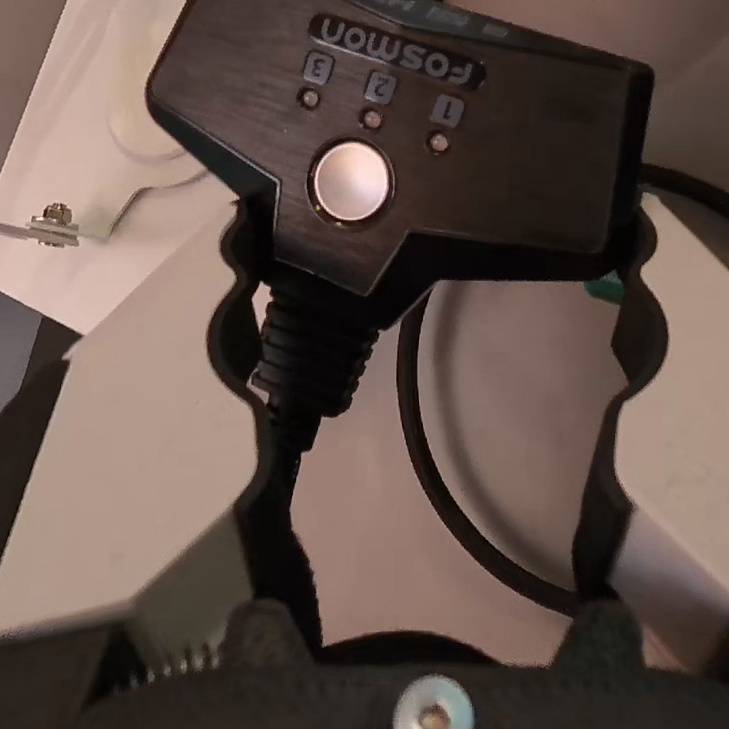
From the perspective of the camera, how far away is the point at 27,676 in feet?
0.210

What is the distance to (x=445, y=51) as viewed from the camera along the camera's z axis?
109 millimetres

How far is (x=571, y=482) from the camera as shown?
0.226 meters

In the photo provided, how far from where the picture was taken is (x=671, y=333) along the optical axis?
88mm

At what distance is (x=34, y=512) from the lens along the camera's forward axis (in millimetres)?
77

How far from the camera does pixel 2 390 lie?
33.6 centimetres

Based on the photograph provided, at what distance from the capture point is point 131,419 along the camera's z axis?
3.35 inches
